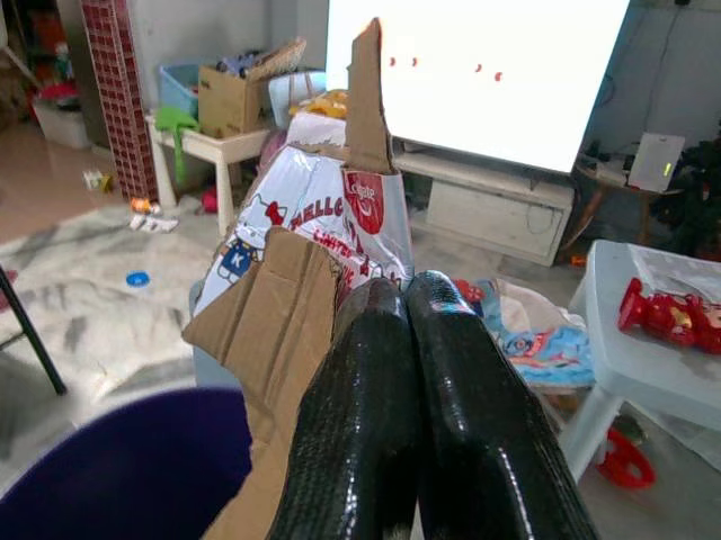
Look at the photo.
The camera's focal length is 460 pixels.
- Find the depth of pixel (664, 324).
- 0.736 m
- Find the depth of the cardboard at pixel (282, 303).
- 0.155 m
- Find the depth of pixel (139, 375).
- 1.169 m
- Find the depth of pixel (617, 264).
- 0.973 m
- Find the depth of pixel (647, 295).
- 0.782 m
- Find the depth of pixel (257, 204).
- 0.182 m
